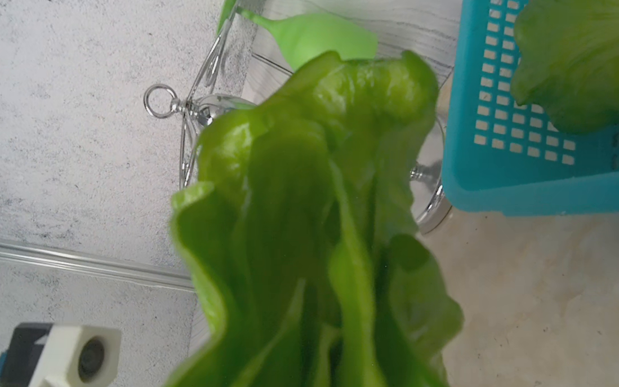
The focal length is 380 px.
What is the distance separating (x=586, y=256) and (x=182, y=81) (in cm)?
48.4

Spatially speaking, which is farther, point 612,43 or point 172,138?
point 172,138

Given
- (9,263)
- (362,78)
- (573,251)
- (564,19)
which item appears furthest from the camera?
(9,263)

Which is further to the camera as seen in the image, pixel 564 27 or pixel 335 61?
pixel 564 27

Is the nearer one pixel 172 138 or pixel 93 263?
pixel 172 138

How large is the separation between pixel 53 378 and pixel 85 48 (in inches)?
16.99

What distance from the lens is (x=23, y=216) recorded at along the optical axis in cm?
68.1

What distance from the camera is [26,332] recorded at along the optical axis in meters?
0.181

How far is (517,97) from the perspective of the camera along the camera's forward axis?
242mm

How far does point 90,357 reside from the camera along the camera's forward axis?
0.620 feet

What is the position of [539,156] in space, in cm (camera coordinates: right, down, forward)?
(16.0, -2.4, 26.2)

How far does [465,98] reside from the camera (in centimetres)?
27.0

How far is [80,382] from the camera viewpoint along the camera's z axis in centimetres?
18.0

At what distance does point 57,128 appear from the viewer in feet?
1.835

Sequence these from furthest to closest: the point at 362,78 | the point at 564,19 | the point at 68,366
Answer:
the point at 564,19
the point at 68,366
the point at 362,78

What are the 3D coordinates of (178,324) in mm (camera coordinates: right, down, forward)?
(-272, 251, 790)

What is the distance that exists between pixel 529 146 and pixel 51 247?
0.827 meters

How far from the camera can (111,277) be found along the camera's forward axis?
78.4 centimetres

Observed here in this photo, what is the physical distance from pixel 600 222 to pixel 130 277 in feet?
2.603

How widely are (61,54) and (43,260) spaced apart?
0.443 meters

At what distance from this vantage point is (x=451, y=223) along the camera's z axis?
408 mm

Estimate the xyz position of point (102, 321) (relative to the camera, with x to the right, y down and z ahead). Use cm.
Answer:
(-40.2, 23.1, 74.1)

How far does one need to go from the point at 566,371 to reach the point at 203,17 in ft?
1.585
